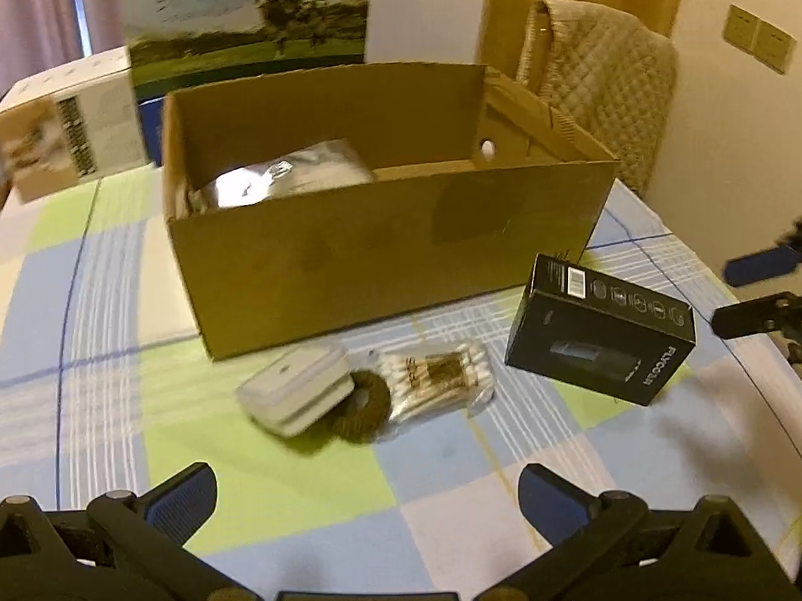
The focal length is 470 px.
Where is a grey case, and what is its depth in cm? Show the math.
Location: (297, 389)
Edges: (253, 421), (347, 354)
Apparent size = sqrt((347 - 253)^2 + (421 - 354)^2) = 115 px
Real size ≈ 6.9 cm
Distance from the camera = focal length * real size / apparent size = 470 * 6.9 / 115 = 28.2 cm
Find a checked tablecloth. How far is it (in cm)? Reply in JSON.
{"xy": [89, 347], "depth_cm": 33.1}
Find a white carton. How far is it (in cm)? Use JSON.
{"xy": [69, 123], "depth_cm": 40.2}
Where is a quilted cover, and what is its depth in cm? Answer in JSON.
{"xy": [598, 66], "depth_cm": 68.1}
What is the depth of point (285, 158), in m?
0.393
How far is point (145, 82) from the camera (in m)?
0.404
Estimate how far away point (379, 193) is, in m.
0.262
